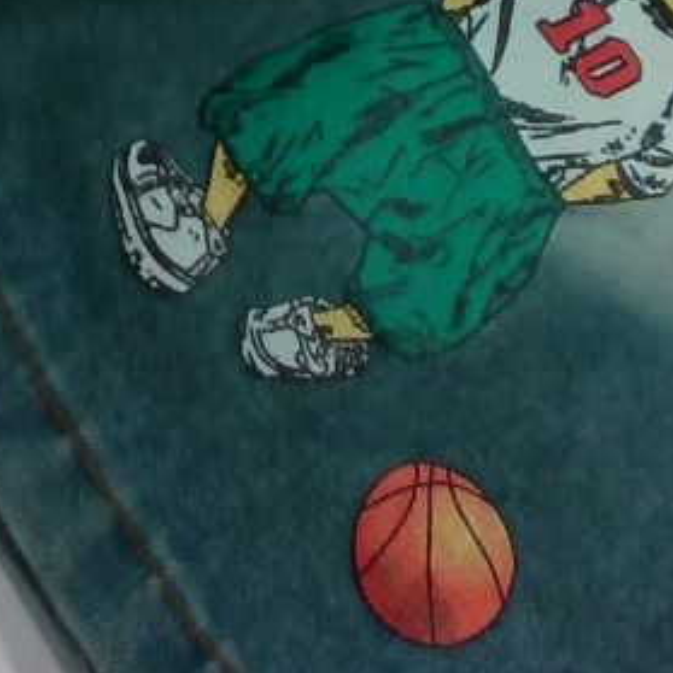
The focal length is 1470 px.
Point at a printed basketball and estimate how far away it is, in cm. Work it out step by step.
Location: (432, 558)
Edges: (370, 494), (494, 618)
Span in pixels = sqrt((494 - 370)**2 + (618 - 494)**2) = 175 px
Real span ~ 2.6 cm
Distance = focal length * real span / span in pixels = 1470 * 2.6 / 175 = 21.8 cm
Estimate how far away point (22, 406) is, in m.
0.205
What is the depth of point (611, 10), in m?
0.293
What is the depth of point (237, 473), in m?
0.215
